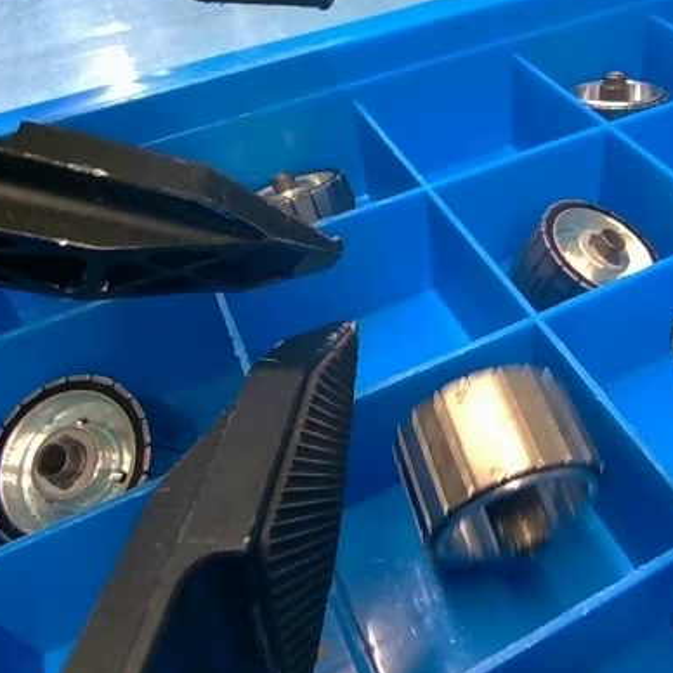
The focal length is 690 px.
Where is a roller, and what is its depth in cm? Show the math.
Position in the image: (498, 463)
Edges: (409, 499), (584, 429)
Apparent size = √((584 − 409)² + (499 − 429)²) = 188 px
True size ≈ 3.7 cm
Distance = focal length × true size ÷ apparent size = 690 × 3.7 ÷ 188 = 13.6 cm
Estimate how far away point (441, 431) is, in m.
0.132
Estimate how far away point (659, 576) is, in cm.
10.9
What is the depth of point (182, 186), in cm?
10.2
